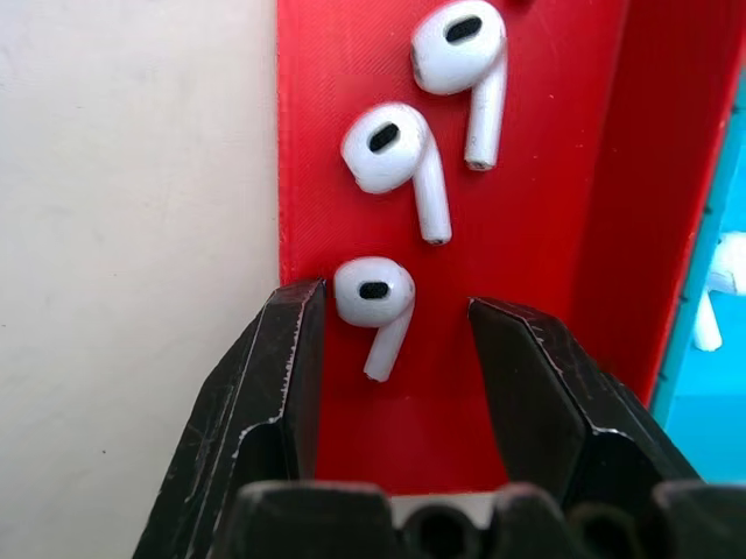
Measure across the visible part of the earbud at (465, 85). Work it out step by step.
True span ≈ 1.7 cm
Opposite edges: (419, 85), (506, 85)
Apparent span = 506 − 419 = 87 px
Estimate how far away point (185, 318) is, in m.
0.104
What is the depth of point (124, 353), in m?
0.105
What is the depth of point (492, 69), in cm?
8.7
